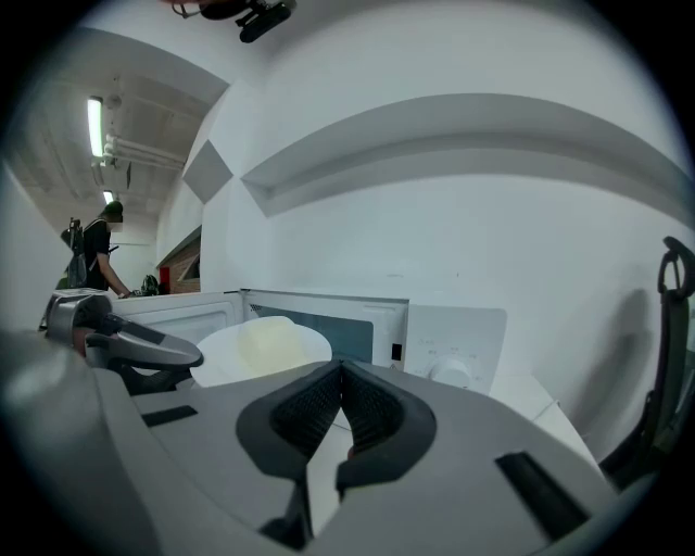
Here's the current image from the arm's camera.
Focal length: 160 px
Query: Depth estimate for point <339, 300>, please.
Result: 22.1 centimeters
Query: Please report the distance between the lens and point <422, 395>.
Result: 6.2 centimeters
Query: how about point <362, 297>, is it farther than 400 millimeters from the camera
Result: No
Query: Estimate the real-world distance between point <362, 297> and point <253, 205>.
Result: 73.0 centimeters
